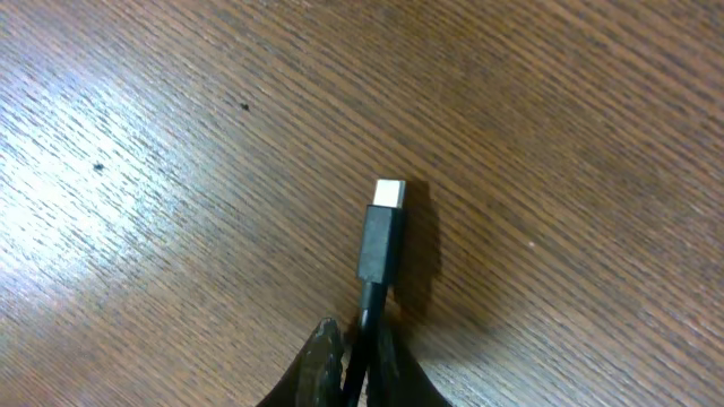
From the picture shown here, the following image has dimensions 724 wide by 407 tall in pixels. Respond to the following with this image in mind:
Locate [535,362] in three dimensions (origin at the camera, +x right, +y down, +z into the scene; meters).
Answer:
(0.044, 0.040, 0.092)

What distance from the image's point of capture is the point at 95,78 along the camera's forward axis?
0.107 metres

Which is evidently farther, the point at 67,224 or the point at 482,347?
the point at 67,224

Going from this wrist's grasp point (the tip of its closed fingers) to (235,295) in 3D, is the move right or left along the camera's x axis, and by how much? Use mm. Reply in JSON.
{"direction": "left", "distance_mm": 35}

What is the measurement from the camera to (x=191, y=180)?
104 mm

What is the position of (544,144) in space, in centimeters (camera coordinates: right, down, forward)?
(4.4, -1.4, 8.6)

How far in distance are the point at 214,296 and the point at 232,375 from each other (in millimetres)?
24

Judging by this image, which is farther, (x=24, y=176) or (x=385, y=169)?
(x=24, y=176)

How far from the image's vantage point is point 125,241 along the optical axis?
0.363 feet

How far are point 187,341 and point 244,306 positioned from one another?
0.91 inches

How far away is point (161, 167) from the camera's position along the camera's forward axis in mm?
106

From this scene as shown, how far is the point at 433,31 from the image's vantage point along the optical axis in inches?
3.47

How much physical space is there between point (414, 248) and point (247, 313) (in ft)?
0.170

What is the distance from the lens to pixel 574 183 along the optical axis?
8.6 cm

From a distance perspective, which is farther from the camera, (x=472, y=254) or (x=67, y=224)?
(x=67, y=224)

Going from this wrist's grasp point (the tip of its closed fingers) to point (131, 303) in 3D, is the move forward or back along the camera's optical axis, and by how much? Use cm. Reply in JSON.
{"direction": "forward", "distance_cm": 1.8}

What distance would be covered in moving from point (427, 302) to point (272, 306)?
0.043m

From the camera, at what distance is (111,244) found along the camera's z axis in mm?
112

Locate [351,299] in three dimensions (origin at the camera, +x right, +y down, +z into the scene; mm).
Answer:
(-2, 26, 99)

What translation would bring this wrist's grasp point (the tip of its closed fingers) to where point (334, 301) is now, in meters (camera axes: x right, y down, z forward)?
(-0.006, -0.008, 0.005)

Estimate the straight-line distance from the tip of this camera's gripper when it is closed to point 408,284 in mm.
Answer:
19

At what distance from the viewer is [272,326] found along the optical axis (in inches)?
4.10

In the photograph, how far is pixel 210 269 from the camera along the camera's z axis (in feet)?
0.348

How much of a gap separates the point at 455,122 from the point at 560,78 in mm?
25

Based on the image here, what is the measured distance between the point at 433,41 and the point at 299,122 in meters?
0.039
